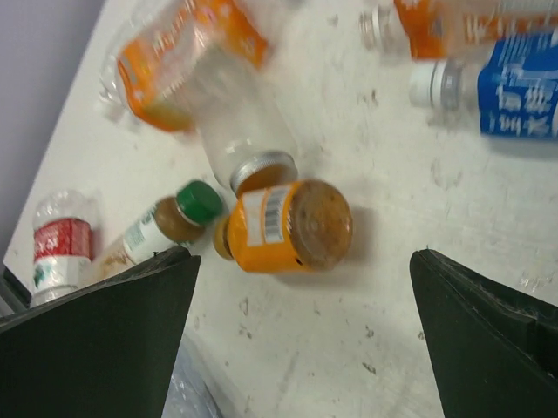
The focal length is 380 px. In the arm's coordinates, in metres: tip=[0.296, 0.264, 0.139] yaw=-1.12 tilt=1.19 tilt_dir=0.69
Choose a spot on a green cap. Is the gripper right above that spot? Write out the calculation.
Green cap: at (198, 199)
Going straight down, the gripper lands at: (408, 276)
Gap right in the picture ≈ -0.169 m
Gap up in the picture ≈ 0.071 m
Picture right, in the arm's axes = (cos(yaw), sin(yaw)) = (cos(-1.12), sin(-1.12)) = (0.436, -0.900)
Picture up, in the arm's axes = (-sin(yaw), cos(yaw)) = (0.900, 0.436)
Move = gap right * picture right + gap up * picture up = -0.169 * (0.436, -0.900) + 0.071 * (0.900, 0.436) = (-0.010, 0.183) m
Goal = tip + move = (0.296, 0.264) + (-0.010, 0.183) = (0.286, 0.447) m
Length of the move = sqrt((-0.010)^2 + 0.183^2) = 0.183 m
Lined up (within 0.02 m)? 0.183 >= 0.02, so no
